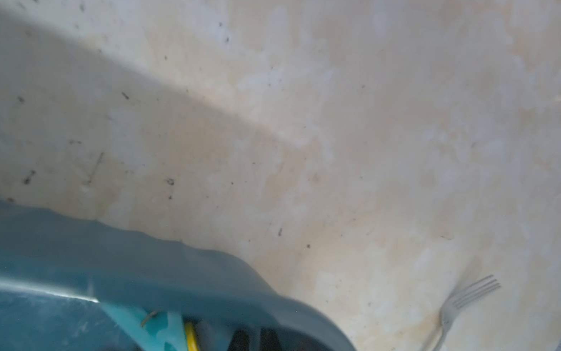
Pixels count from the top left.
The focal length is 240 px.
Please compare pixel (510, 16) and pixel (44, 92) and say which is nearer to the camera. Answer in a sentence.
The closer one is pixel (44, 92).
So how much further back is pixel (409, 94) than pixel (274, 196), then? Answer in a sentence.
My estimate is 3.0 centimetres.
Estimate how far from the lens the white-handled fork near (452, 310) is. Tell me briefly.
Roughly 20.2 centimetres from the viewpoint.
